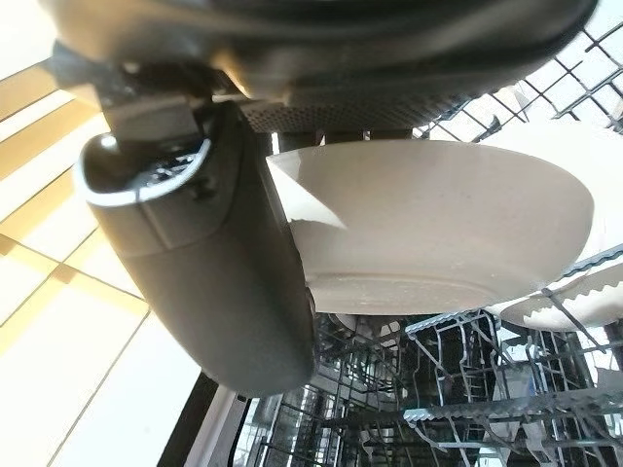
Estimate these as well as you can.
Distance, the surface at (222, 373) to the surface at (296, 114)? Reply in plain English. -> Going straight from the surface at (222, 373) to the surface at (296, 114) covers 8 cm.
Is it the surface at (248, 289) or the surface at (222, 373) that's closer to the camera? Reply in plain English. -> When the surface at (248, 289) and the surface at (222, 373) are compared by distance to the camera, the closer is the surface at (248, 289).
What is the distance between the camera and the surface at (229, 215)? Reply in plain English. -> In camera coordinates, the surface at (229, 215) has a depth of 6 cm.
Who is nearer to the camera, the surface at (296, 114) or the surface at (533, 272)? Reply in plain English. -> Out of the surface at (296, 114) and the surface at (533, 272), closest to the camera is the surface at (296, 114).
What distance is the surface at (383, 231) from the camera at? Reply in plain English. -> The distance from the camera to the surface at (383, 231) is 9 cm.
What's the as-the-crow-flies distance from the surface at (533, 272) to the surface at (518, 218)? Reply in plain English. -> The direct distance between the surface at (533, 272) and the surface at (518, 218) works out to 3 cm.
Can you tell how far the surface at (518, 218) is from the camera? Reply in plain English. -> Along the camera's viewing axis, the surface at (518, 218) is 9 cm out.
Using depth, how far is the surface at (383, 231) from the surface at (229, 215)? Reply in plain English. -> The straight-line distance between the surface at (383, 231) and the surface at (229, 215) is 5 cm.
